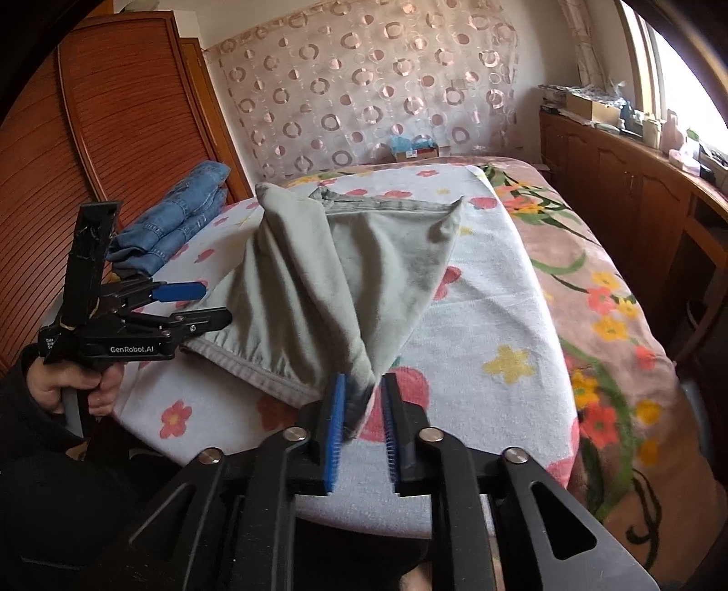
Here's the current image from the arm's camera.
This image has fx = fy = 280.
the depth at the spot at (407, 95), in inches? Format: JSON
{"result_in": 62.3}
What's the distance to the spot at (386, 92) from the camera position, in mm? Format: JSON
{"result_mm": 1586}
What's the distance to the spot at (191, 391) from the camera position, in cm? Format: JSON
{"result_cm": 17.9}
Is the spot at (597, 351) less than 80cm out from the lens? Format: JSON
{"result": true}
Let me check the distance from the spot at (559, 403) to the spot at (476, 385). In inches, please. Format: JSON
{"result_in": 1.9}
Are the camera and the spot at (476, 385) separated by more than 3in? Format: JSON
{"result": true}
